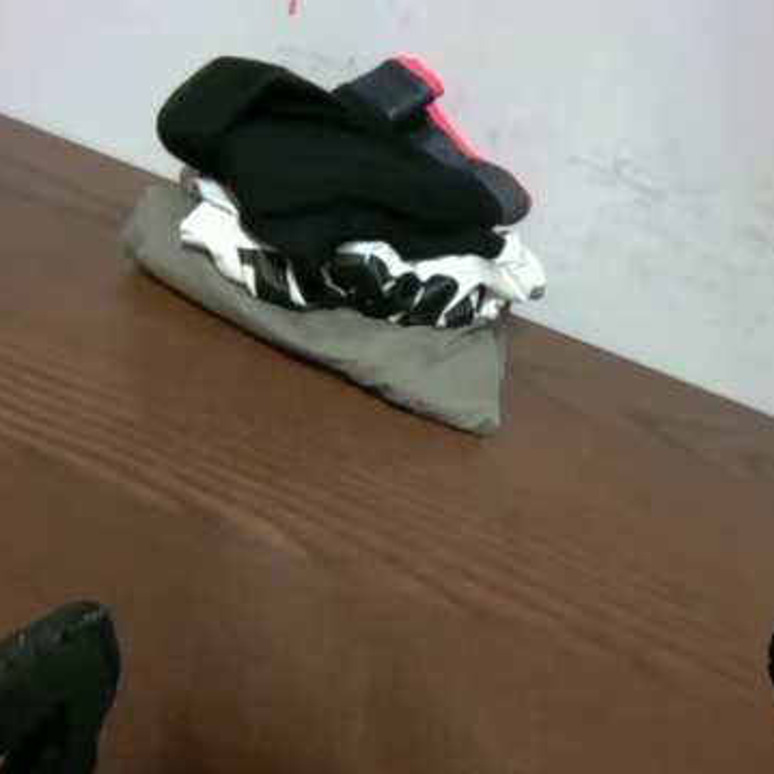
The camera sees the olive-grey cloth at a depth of forty-three centimetres.
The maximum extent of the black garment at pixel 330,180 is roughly nineteen centimetres.
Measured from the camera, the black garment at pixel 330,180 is forty-one centimetres away.
